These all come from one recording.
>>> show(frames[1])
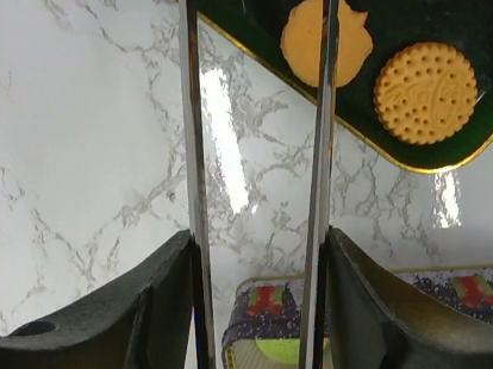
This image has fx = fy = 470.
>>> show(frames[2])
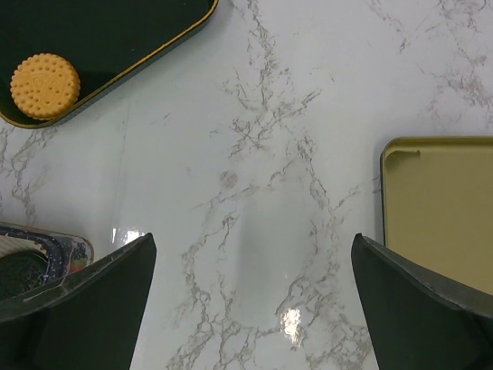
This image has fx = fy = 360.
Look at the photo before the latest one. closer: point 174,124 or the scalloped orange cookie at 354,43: the scalloped orange cookie at 354,43
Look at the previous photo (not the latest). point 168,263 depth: 4.4 inches
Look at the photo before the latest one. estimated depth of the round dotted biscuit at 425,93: 8.5 inches
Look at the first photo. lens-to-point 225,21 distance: 8.6 inches
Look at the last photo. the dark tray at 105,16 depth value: 11.0 inches
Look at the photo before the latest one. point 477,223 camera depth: 9.9 inches
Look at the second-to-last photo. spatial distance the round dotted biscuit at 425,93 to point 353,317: 6.0 inches
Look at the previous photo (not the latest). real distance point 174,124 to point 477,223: 6.9 inches
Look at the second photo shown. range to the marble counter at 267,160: 10.4 inches
